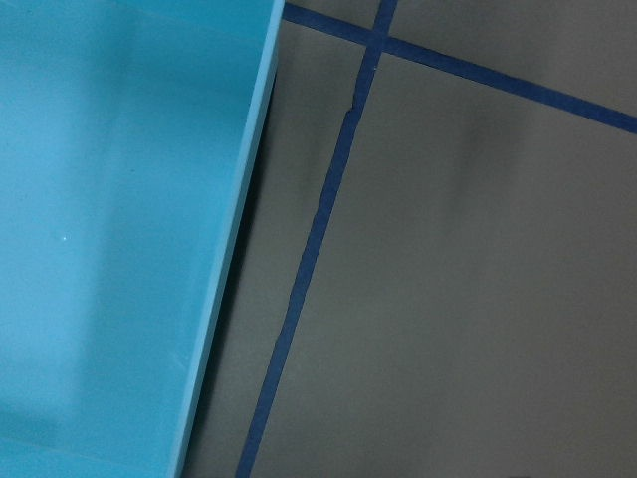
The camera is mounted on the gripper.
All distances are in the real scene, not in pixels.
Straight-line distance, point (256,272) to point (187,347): 2.8 inches.
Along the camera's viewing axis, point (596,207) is 12.3 inches out.
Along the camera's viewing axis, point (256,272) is 12.3 inches out.
